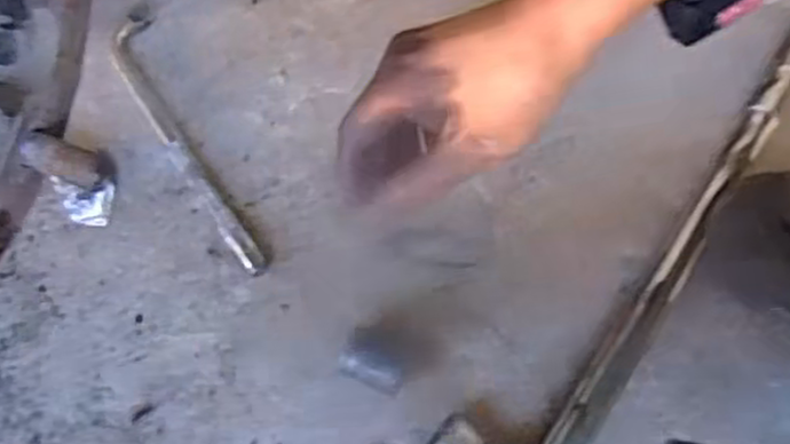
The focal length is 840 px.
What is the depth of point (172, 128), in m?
0.61
